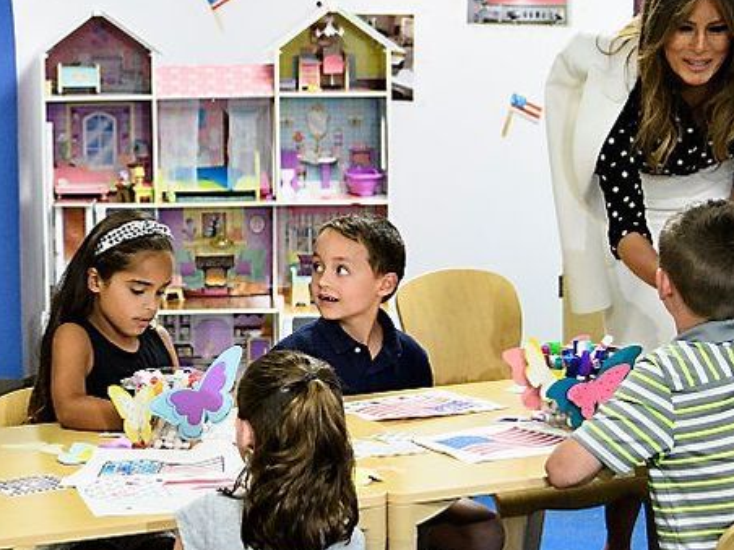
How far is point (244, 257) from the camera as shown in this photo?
251 inches

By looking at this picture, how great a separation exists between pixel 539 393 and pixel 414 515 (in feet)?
2.37

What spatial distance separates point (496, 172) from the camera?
6.39 meters

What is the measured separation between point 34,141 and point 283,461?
402 centimetres

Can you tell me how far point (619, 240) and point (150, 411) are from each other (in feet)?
4.51

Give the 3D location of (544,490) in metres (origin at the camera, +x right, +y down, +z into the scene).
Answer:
(0.37, 0.45, 3.79)

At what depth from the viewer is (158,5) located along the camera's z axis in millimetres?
6578

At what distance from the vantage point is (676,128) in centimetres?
400

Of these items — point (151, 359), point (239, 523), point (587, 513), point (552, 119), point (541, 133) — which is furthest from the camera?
point (541, 133)

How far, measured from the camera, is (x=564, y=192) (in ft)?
14.5

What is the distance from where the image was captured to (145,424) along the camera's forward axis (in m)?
3.20

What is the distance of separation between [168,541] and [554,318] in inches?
129

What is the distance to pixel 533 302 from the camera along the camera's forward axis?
642 centimetres

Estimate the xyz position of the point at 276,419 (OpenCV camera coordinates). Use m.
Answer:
(-0.13, 0.21, 2.63)

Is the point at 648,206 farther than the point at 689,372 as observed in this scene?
Yes

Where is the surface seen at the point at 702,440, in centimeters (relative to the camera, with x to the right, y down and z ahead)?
(53, 26, 286)

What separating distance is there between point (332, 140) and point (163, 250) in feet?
9.52

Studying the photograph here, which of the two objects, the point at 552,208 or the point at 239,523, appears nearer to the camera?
the point at 239,523

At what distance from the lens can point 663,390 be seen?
2.87m

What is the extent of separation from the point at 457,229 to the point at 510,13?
30.5 inches

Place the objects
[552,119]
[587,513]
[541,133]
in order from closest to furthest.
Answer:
[552,119] → [587,513] → [541,133]

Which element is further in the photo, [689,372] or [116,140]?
[116,140]

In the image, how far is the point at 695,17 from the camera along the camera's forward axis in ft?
12.6
